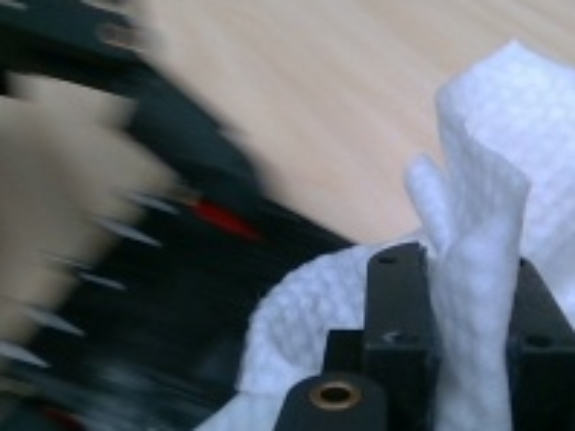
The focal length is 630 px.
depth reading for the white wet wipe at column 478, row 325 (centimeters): 7.9
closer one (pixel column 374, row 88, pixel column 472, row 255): pixel column 472, row 255
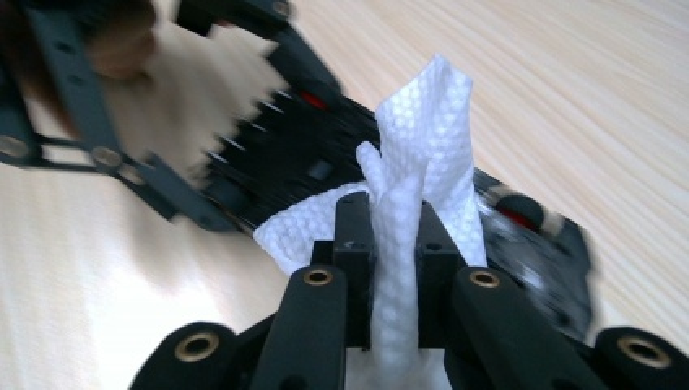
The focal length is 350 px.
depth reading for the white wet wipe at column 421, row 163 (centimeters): 9.1
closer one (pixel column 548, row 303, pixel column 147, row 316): pixel column 548, row 303
